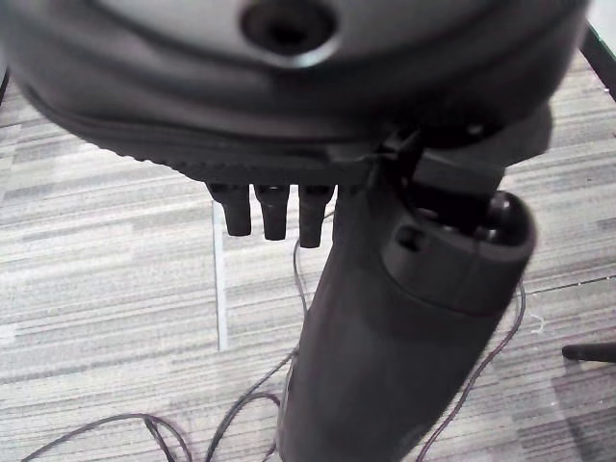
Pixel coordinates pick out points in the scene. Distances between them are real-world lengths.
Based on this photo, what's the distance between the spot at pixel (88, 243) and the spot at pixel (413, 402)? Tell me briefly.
769 millimetres or so.
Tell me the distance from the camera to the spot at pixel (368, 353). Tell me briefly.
76 millimetres or so.
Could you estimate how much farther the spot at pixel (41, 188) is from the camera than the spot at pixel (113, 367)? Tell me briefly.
154 millimetres behind.
